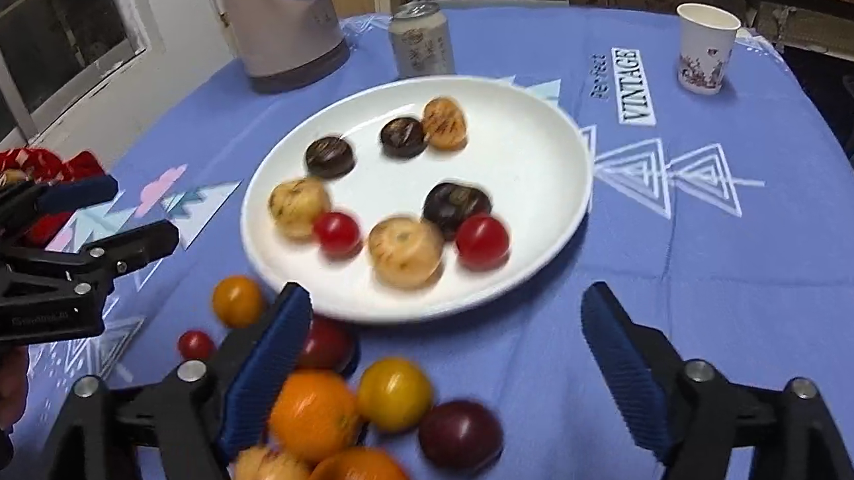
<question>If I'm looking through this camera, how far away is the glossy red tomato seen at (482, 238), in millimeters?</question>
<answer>approximately 232 mm</answer>
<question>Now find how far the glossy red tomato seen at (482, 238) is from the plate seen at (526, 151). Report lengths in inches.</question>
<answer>approximately 4.6 in</answer>
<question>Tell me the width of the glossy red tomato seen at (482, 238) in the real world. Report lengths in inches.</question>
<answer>approximately 1.3 in</answer>
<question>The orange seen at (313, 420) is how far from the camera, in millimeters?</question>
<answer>approximately 155 mm</answer>
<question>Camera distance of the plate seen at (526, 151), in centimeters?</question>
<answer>approximately 32.4 cm</answer>
